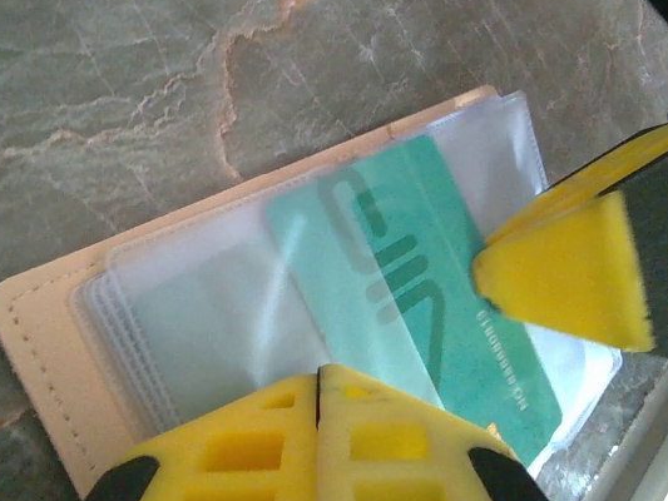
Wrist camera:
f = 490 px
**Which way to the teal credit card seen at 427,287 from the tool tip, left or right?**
right

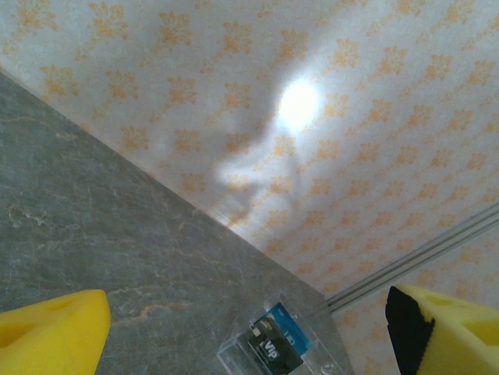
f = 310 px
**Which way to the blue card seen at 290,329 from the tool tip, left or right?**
right

